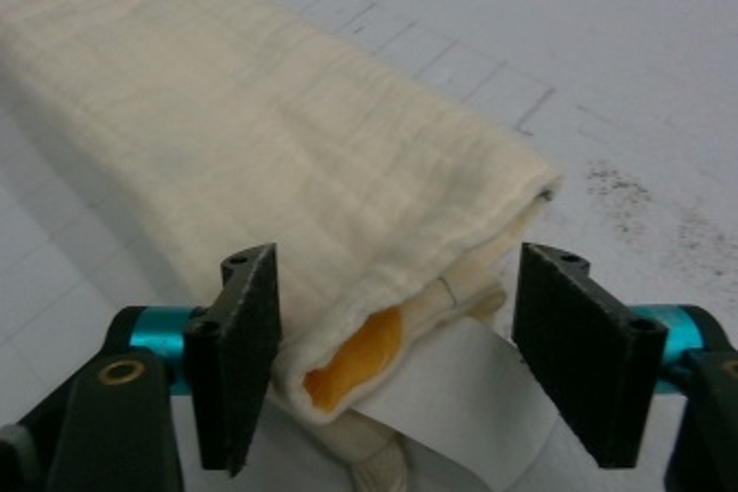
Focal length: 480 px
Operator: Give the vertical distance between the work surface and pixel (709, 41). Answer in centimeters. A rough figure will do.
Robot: 0 cm.
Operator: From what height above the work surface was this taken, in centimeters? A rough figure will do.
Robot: 11 cm.
